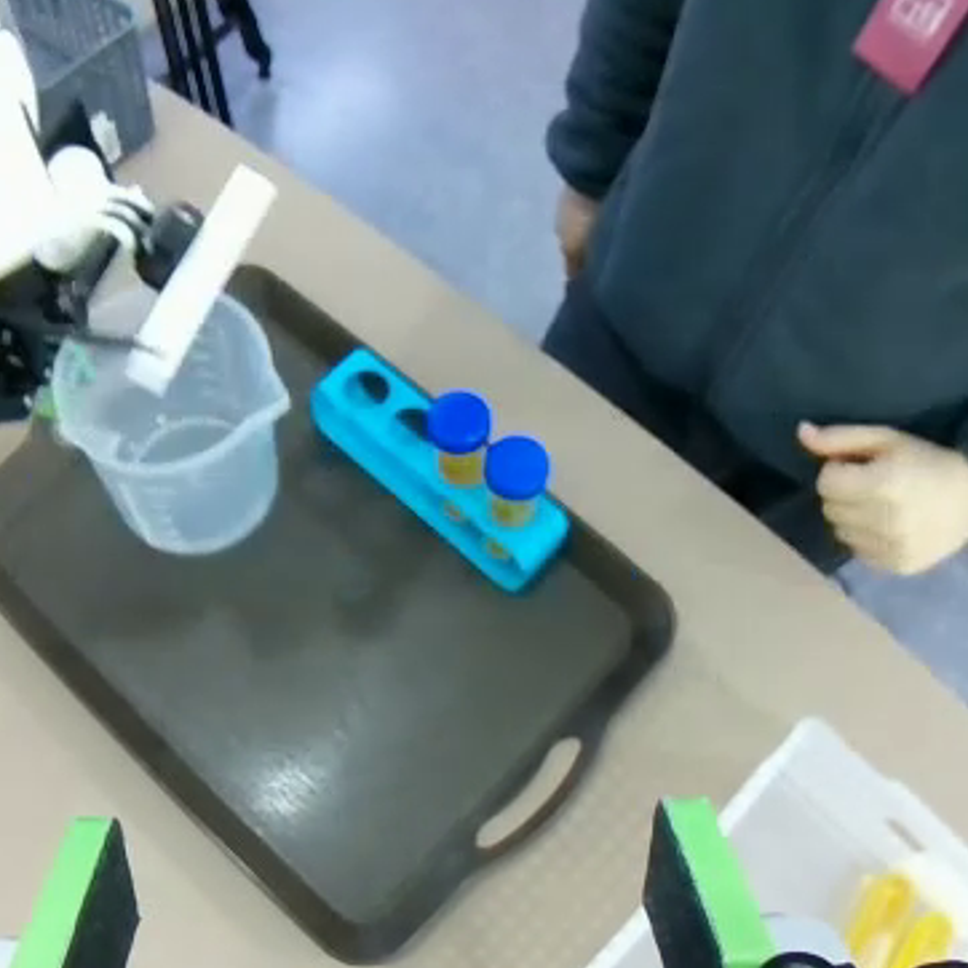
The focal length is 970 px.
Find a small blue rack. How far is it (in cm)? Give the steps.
Location: (365, 405)
Edge pixels: (329, 374), (546, 560)
Size in pixels = √((546 − 329)² + (560 − 374)²) = 286 px
Real size ≈ 17.1 cm
Depth = focal length × real size ÷ size in pixels = 970 × 17.1 ÷ 286 = 58.0 cm
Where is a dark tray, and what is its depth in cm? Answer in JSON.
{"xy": [330, 685], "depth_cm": 57.6}
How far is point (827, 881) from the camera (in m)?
0.521
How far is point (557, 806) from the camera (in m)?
0.513
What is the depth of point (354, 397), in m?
0.592
